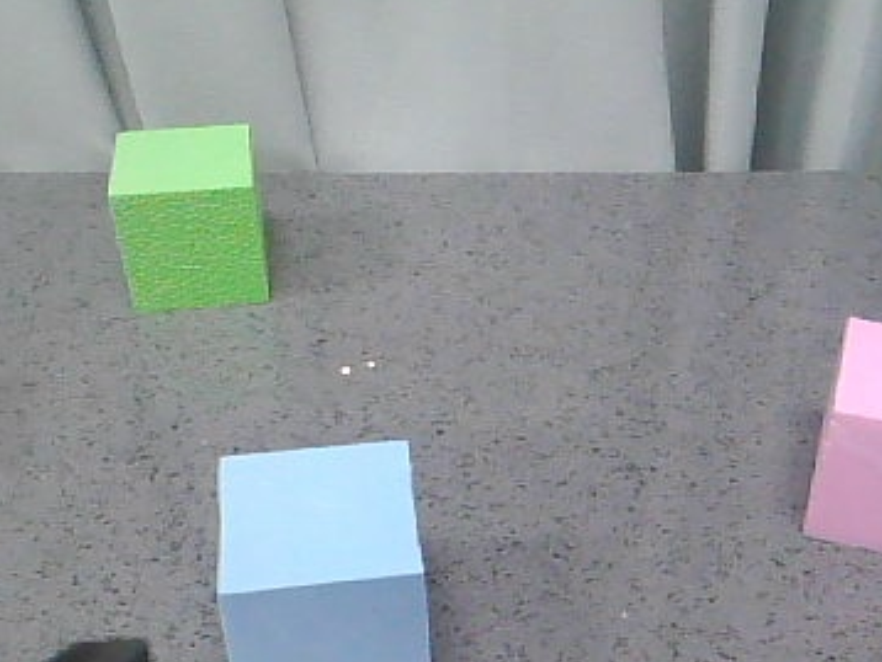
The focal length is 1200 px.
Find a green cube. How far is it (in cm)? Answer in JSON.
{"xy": [183, 190], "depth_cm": 51.9}
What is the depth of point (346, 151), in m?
0.665
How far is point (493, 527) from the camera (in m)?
0.447
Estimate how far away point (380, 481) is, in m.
0.375
